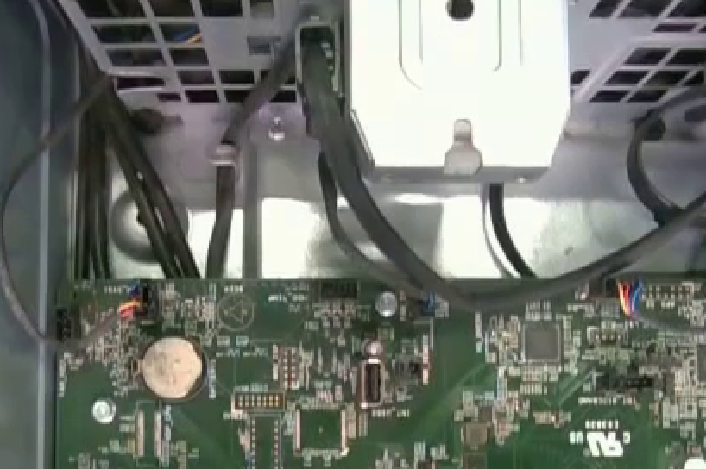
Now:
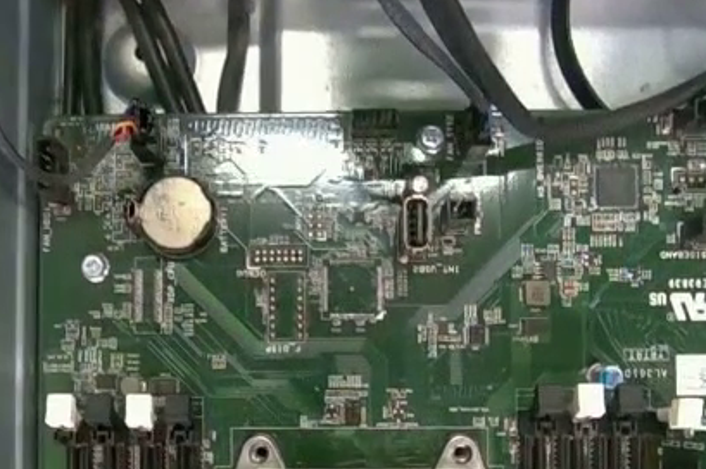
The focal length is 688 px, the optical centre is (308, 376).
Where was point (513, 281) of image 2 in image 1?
[455, 423]
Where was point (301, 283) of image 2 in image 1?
[277, 425]
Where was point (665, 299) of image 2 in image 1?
[582, 437]
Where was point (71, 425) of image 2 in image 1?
out of view
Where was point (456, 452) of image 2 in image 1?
out of view
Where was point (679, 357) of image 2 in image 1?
out of view
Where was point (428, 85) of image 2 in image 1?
hidden
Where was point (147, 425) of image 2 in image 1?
out of view
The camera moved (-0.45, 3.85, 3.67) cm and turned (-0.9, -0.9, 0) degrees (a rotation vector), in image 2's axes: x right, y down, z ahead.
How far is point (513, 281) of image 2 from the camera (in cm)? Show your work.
Match in image 1: (455, 423)
Lens distortion: small
With the camera's turn undone = (455, 423) rotated by (0.9, 0.9, 0) degrees = (466, 412)
Disparity in y = 412 - 281 = 131 px
Pixels from centre = 412 - 376 = 36 px
Depth = (focal length * move down - pixels from centre * move ahead) / disparity = (688 * 3.85 - 36 * 3.67) / 131 = (2648.8 - 132.12) / 131 = 2516.68 / 131 = 19.2 cm
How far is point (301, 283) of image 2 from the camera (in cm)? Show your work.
Match in image 1: (277, 425)
Lens distortion: small
With the camera's turn undone = (277, 425) rotated by (0.9, 0.9, 0) degrees = (288, 414)
Disparity in y = 414 - 283 = 131 px
Pixels from centre = 414 - 376 = 38 px
Depth = (focal length * move down - pixels from centre * move ahead) / disparity = (688 * 3.85 - 38 * 3.67) / 131 = (2648.8 - 139.46) / 131 = 2509.34 / 131 = 19.2 cm
